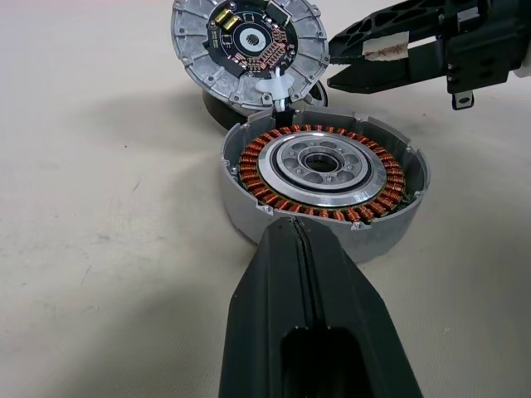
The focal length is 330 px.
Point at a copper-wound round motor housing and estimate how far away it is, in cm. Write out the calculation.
Pixel: (340, 169)
Edge pixels: (222, 161), (421, 200)
Span in the image = sqrt((421 - 222)^2 + (200 - 161)^2) = 203 px
True span: about 8.6 cm
Depth = focal length * true span / span in the image = 330 * 8.6 / 203 = 14.0 cm
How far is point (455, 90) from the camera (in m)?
0.176
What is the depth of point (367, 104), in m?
0.224
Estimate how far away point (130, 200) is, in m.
0.170
